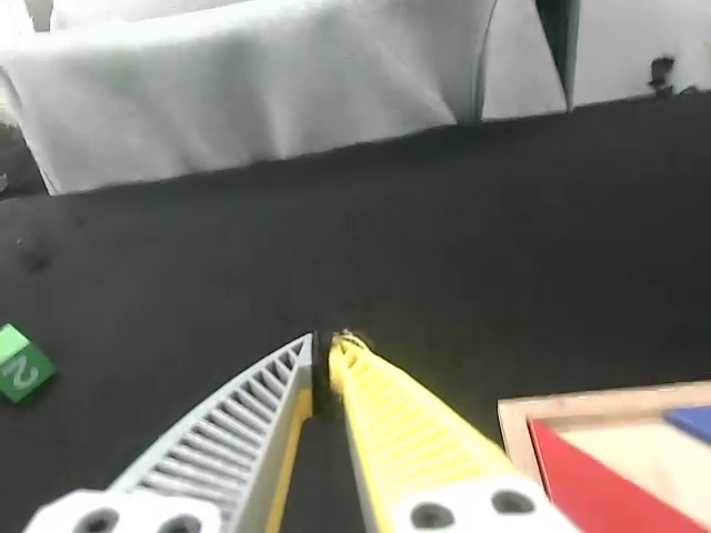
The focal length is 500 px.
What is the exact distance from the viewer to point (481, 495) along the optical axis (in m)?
0.073

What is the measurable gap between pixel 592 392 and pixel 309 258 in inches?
7.40

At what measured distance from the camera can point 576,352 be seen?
24.2 centimetres

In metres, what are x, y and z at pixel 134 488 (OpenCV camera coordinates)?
(-0.032, 0.035, 0.077)

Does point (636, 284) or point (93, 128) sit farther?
point (93, 128)

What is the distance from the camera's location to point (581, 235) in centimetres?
29.9

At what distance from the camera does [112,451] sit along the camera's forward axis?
0.260m

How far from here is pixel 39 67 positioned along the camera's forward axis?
1.360 feet

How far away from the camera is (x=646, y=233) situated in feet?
0.944

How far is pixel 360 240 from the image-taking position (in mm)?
345

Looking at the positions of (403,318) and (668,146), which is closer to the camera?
(403,318)

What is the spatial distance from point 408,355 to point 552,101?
0.897ft

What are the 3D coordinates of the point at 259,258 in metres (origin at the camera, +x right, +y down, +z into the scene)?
(-0.059, -0.001, 0.356)

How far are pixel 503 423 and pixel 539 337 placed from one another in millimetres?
56

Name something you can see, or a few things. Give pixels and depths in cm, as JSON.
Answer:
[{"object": "white drape", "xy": [257, 99], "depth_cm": 42.9}]

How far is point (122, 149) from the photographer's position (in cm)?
45.9

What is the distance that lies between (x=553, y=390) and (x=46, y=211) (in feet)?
1.540
